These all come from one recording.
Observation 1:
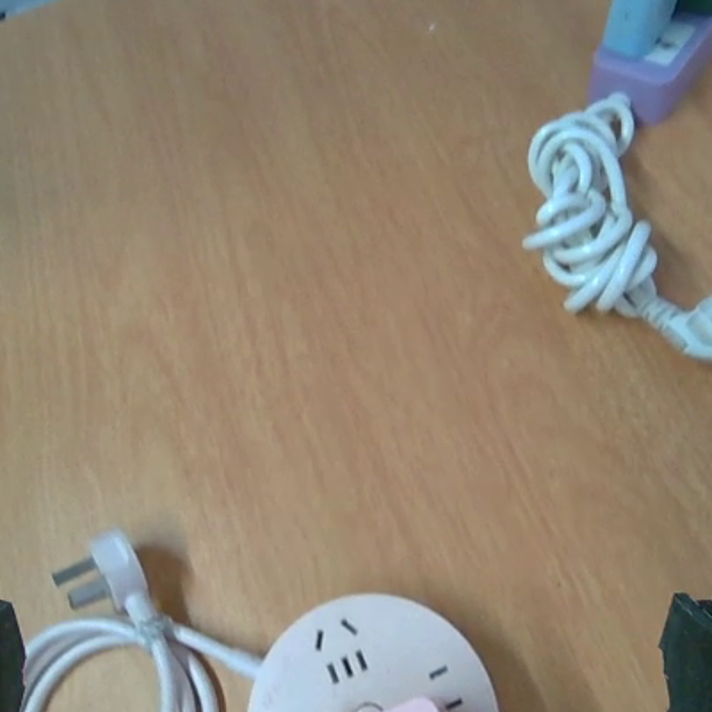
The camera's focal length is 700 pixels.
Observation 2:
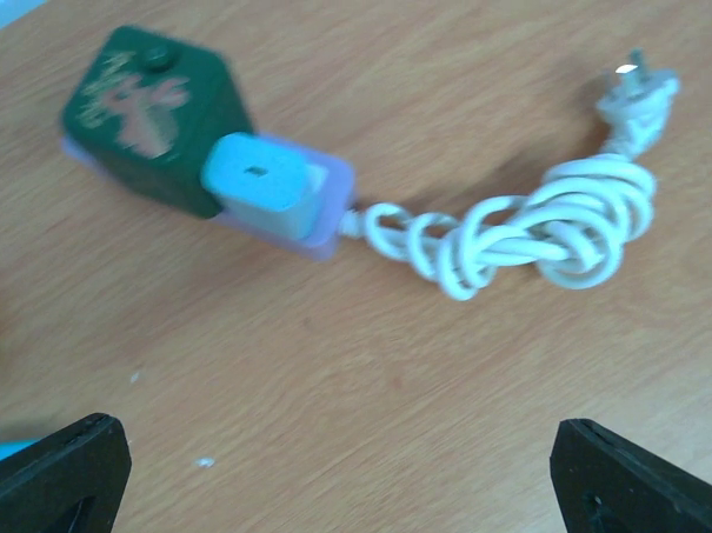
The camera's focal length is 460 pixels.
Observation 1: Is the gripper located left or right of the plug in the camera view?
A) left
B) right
B) right
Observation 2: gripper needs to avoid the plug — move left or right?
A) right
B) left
B) left
